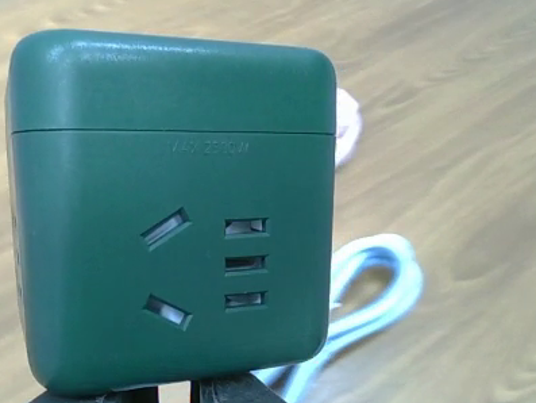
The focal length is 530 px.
When adding a border on one side to centre the plug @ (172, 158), which side gets the border, left or right?
(A) right (B) left
(B) left
Of the right or left border of the picture, which does the plug sit away from?
(A) left (B) right
(B) right
